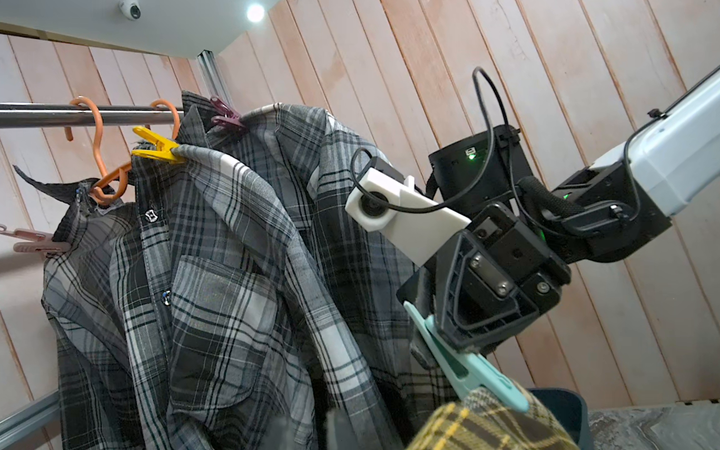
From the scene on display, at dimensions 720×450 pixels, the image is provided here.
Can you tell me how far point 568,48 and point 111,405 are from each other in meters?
0.83

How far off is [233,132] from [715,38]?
2.236 ft

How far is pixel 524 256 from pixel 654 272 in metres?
0.57

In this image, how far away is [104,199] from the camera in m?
0.35

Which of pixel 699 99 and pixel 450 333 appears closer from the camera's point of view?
pixel 450 333

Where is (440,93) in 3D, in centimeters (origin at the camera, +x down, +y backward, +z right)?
(-23.6, -73.7, 14.7)

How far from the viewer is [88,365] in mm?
412

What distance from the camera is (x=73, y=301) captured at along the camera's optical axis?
1.335ft

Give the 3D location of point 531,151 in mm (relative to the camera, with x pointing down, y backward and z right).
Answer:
(-122, -698, 292)

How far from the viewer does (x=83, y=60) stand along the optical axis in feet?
2.11

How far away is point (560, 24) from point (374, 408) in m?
0.65

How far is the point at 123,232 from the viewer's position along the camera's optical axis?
1.157 ft

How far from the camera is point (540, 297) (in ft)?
0.77

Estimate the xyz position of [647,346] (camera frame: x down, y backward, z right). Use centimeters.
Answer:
(18.7, -69.1, 46.6)

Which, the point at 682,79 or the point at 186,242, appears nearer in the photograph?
the point at 186,242

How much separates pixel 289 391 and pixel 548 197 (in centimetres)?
25.2

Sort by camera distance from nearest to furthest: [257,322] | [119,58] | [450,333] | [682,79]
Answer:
[450,333] → [257,322] → [682,79] → [119,58]

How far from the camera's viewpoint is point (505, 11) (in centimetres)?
67.7

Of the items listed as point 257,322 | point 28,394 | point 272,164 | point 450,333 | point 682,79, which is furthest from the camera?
point 682,79

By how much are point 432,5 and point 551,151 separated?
328 mm

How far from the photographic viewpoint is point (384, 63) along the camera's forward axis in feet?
2.50

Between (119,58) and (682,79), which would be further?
(119,58)

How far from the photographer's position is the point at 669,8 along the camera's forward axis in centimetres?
60.4
